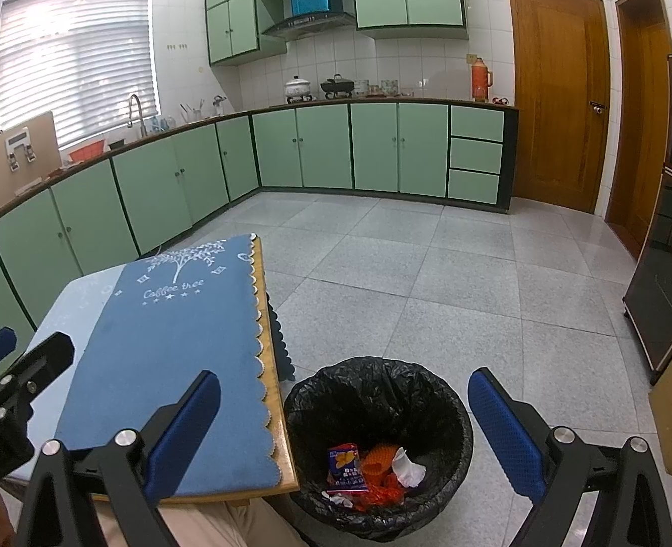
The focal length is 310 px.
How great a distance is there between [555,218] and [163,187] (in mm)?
2876

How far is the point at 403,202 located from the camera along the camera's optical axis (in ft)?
7.44

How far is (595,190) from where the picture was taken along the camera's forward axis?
1932 mm

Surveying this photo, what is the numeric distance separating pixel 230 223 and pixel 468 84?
2.23 metres

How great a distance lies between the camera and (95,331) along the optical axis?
43.2 centimetres

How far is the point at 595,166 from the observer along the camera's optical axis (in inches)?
72.33

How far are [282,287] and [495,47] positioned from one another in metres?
2.46

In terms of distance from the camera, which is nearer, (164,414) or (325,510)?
(164,414)

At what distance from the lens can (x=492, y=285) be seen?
129.7 centimetres

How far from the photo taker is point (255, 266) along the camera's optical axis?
0.59 meters

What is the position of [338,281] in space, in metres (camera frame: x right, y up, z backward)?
(0.009, -0.037, -1.427)

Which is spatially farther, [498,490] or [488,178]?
[488,178]

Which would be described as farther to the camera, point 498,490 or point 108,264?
point 108,264

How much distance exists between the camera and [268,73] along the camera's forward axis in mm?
2676

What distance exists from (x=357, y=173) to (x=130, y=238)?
1.73m

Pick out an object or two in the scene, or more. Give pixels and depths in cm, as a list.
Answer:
- snack packet (344,466): 54.3 cm
- black-lined bin (379,443): 59.9 cm

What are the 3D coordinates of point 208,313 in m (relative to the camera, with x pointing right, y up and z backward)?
(-0.201, -0.062, -0.456)

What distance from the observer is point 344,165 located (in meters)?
2.35
